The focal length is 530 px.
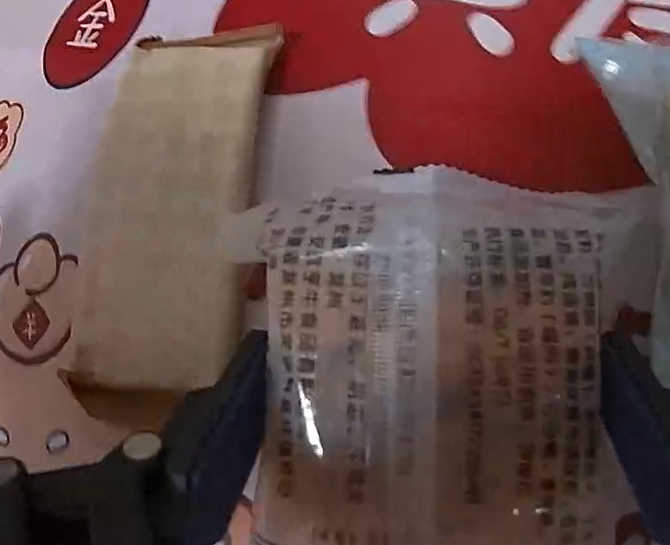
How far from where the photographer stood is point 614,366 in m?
0.090

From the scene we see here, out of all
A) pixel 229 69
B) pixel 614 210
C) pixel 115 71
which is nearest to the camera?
pixel 614 210

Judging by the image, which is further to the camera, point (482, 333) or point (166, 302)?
point (166, 302)

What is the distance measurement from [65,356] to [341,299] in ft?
0.379

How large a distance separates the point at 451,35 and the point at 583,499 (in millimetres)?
143

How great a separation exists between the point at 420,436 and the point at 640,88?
0.356 feet

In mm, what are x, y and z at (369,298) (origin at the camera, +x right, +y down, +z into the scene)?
(7, 5, 103)

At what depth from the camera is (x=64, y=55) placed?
19.7 cm

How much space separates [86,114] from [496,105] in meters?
0.153

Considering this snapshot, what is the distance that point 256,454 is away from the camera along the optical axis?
0.333 feet

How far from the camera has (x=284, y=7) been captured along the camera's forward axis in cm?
17.6

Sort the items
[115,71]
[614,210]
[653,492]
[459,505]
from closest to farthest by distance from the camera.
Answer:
[653,492] < [459,505] < [614,210] < [115,71]

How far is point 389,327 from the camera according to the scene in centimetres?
10.1

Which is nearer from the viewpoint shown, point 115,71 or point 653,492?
point 653,492

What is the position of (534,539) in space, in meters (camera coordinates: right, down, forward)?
(0.037, 0.056, 0.093)

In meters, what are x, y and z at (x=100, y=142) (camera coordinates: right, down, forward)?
(-0.089, -0.044, 0.180)

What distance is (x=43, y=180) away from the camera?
0.601 feet

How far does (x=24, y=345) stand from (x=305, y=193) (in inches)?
4.69

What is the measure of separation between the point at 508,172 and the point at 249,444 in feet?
0.336

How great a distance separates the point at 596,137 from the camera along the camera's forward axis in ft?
0.463

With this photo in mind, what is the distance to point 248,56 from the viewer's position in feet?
0.520

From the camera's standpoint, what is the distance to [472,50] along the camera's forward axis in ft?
0.511

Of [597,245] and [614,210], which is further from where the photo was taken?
[614,210]
